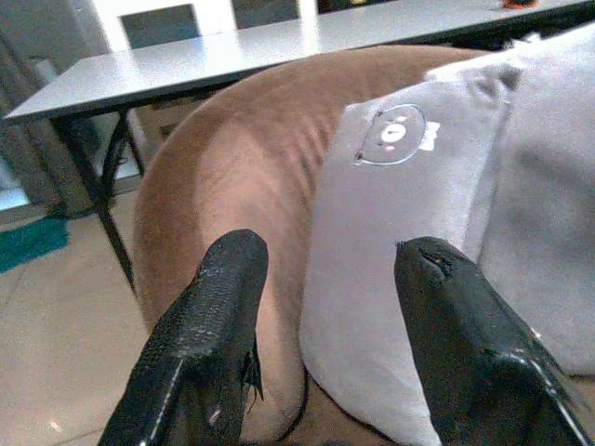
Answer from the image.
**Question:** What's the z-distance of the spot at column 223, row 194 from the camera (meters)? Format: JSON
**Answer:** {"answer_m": 0.50}

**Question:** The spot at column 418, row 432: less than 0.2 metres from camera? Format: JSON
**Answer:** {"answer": false}

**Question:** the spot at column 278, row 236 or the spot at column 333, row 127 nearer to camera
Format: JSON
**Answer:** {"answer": "spot at column 278, row 236"}

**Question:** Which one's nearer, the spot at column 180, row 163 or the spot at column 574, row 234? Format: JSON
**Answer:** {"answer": "spot at column 574, row 234"}

